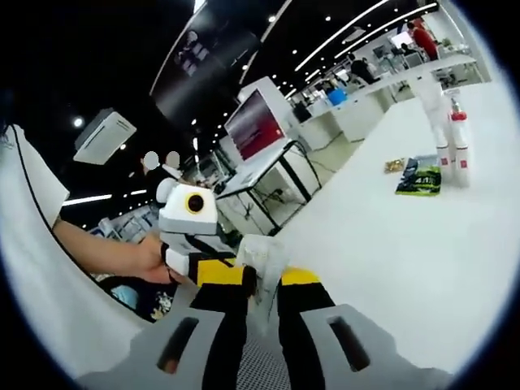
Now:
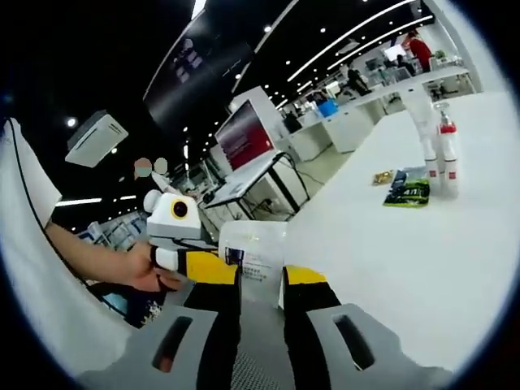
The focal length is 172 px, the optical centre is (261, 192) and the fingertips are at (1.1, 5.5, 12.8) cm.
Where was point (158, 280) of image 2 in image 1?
[169, 274]
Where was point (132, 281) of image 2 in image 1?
[142, 274]
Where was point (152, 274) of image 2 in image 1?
[163, 267]
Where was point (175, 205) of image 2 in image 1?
[189, 199]
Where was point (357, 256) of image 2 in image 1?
[369, 245]
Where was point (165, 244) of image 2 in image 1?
[175, 244]
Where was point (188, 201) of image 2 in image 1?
[205, 194]
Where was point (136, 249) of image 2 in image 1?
[148, 242]
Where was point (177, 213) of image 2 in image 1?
[192, 207]
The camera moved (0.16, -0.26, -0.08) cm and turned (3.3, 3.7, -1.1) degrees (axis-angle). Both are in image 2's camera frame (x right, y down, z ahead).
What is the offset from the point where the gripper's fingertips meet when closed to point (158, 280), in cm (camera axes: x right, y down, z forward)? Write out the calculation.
Same point in image 1: (169, 274)
Lens distortion: too large to triangulate
Estimated depth ≈ 20.1 cm
Right of the camera ≈ -15.6 cm
Down from the camera ≈ 13.4 cm
From the fingertips = (right, down, depth) - fingertips = (-15.6, 13.4, 20.1) - (1.1, 5.5, 12.8) = (-16.7, 7.9, 7.3) cm
Between the fingers? no
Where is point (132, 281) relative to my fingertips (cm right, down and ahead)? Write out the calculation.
Same point in image 1: (142, 274)
Lens distortion: too large to triangulate
Estimated depth ≈ 18.6 cm
Right of the camera ≈ -20.5 cm
Down from the camera ≈ 14.1 cm
From the fingertips = (right, down, depth) - fingertips = (-20.5, 14.1, 18.6) - (1.1, 5.5, 12.8) = (-21.6, 8.6, 5.8) cm
Between the fingers? no
